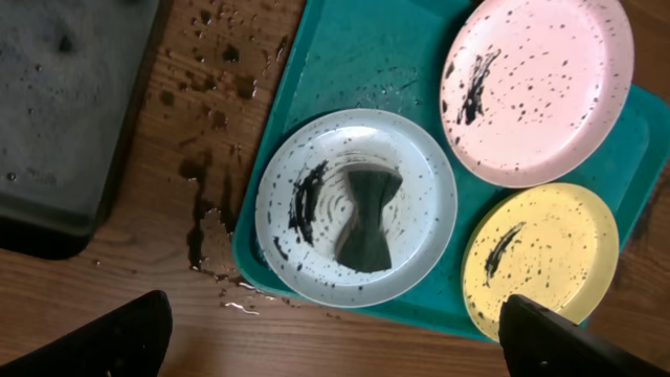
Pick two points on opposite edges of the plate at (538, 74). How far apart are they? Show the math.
Actual size ≈ 17.6 cm
Opposite edges: (441, 93), (627, 93)
Size in pixels = 627 - 441 = 186 px
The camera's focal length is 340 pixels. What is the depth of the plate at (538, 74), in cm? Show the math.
Distance = focal length × actual size / size in pixels = 340 × 17.6 / 186 = 32.2 cm
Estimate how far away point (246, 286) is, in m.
0.325
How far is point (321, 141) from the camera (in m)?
0.303
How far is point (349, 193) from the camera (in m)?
0.317
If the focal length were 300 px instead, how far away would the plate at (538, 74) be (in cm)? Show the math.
Distance = focal length × actual size / size in pixels = 300 × 17.6 / 186 = 28.4 cm
